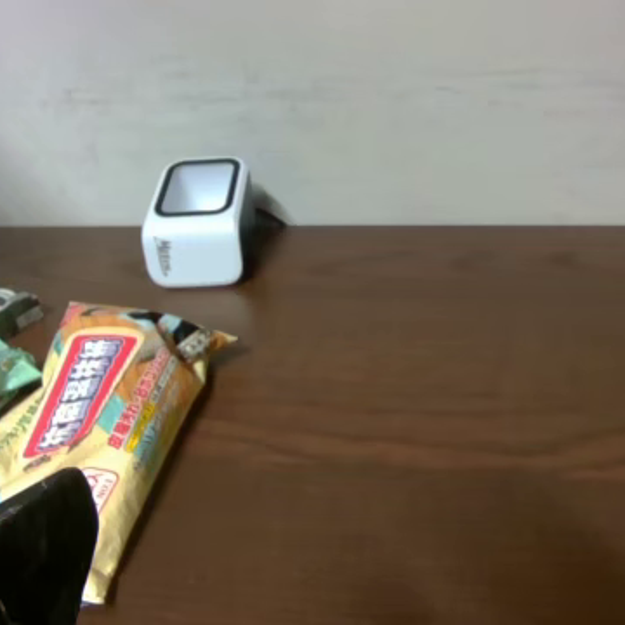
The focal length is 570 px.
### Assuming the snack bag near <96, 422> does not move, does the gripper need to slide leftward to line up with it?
yes

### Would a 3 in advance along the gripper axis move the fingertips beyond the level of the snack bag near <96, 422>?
no

